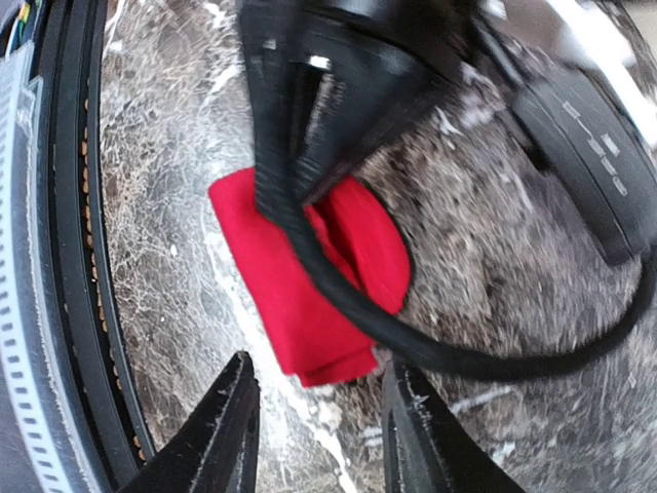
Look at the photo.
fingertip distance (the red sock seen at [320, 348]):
4.0 cm
